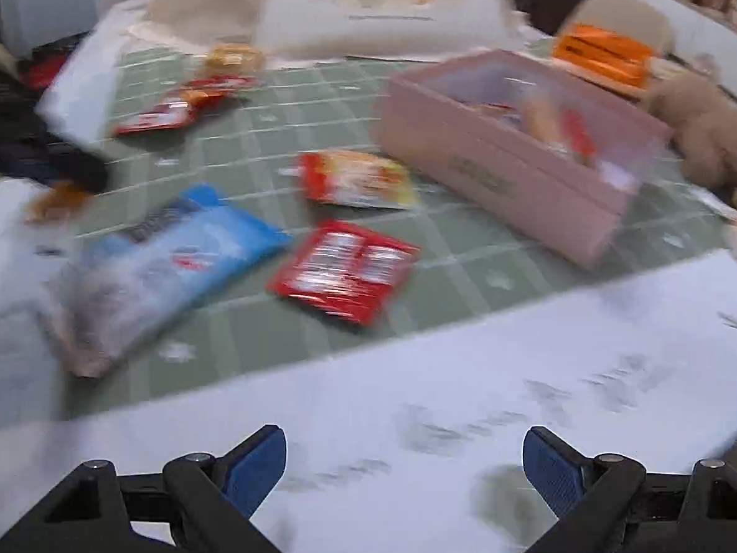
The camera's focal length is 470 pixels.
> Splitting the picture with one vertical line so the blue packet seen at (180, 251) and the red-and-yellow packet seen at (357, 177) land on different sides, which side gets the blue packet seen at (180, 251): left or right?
Left
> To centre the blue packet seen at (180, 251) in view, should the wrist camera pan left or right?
Left
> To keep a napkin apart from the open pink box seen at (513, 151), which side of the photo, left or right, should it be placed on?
Left
